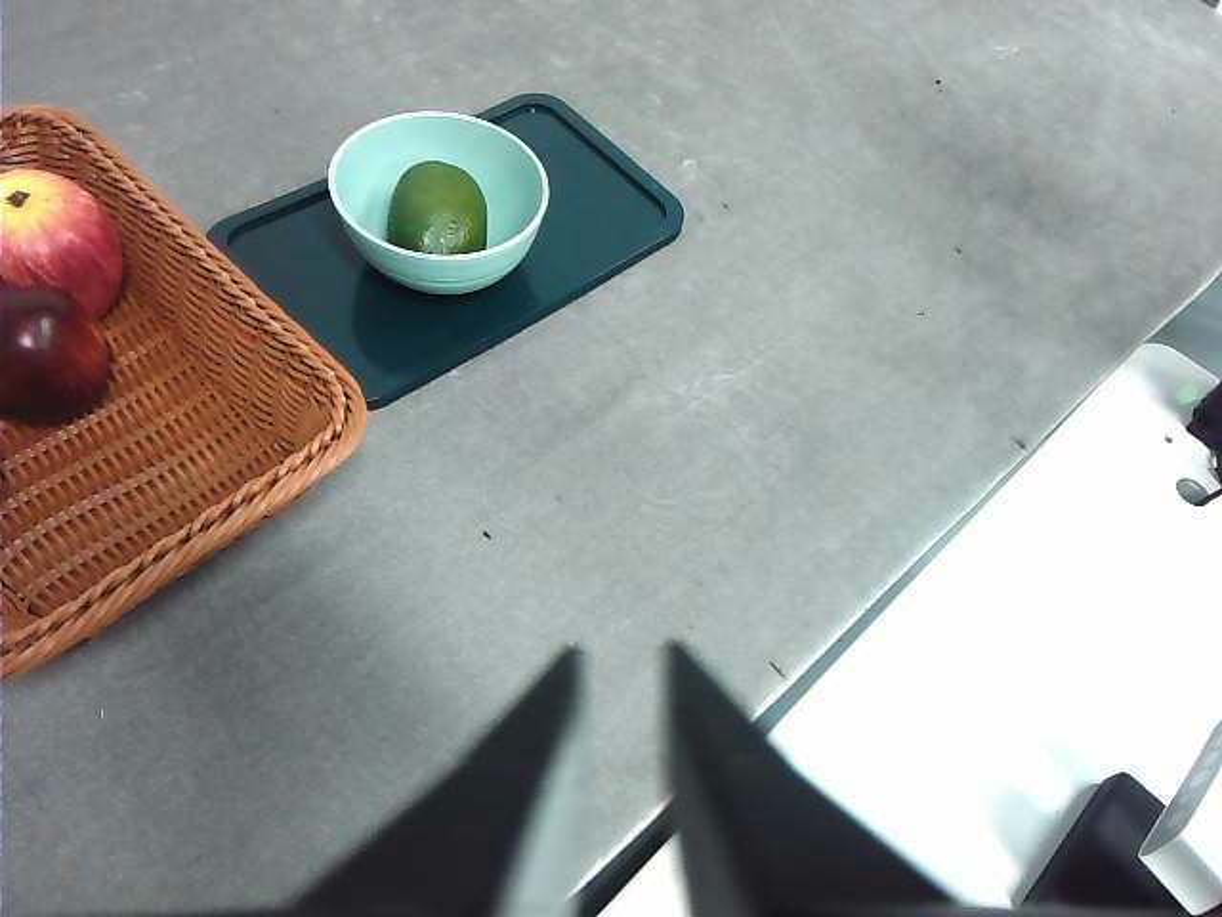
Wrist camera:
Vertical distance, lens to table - 0.395 meters.
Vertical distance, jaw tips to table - 0.277 meters.
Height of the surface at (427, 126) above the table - 0.053 meters.
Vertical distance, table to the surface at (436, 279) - 0.031 meters.
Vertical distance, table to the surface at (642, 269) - 0.000 meters.
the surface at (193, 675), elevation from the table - 0.000 meters.
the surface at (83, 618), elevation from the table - 0.061 meters.
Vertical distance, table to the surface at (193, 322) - 0.028 meters.
